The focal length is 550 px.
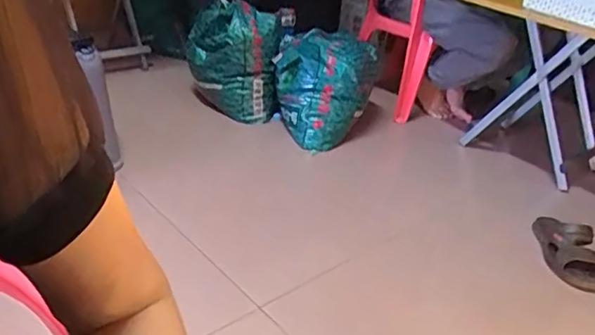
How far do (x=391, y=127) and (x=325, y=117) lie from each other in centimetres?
50.7

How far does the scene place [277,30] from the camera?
1.702m

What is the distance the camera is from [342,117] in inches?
64.74

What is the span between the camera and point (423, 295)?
5.545 ft

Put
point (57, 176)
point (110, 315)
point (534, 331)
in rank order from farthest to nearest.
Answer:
1. point (534, 331)
2. point (110, 315)
3. point (57, 176)

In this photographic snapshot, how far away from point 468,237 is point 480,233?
0.034 meters

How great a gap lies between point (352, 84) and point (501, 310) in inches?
29.50

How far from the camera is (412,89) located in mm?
1825

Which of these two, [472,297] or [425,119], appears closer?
[472,297]

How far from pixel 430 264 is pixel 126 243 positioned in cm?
134.2

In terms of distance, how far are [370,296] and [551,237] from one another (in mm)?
587

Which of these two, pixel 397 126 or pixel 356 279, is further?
pixel 397 126

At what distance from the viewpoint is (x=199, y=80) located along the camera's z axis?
1745 mm

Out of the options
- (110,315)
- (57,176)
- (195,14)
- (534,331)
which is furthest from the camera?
(195,14)

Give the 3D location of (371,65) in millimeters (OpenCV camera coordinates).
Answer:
(225, -308, 1683)

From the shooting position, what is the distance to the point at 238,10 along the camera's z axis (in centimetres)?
171.0

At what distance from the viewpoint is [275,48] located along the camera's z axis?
165.5 centimetres

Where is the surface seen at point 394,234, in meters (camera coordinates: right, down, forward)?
(0.281, 0.194, 1.601)

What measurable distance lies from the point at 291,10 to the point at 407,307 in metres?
0.978

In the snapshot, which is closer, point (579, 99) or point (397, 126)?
point (397, 126)

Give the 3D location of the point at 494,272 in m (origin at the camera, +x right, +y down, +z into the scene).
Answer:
(0.511, 0.270, 1.435)

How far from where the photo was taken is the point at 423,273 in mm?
1610

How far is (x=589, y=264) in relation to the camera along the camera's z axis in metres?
1.298
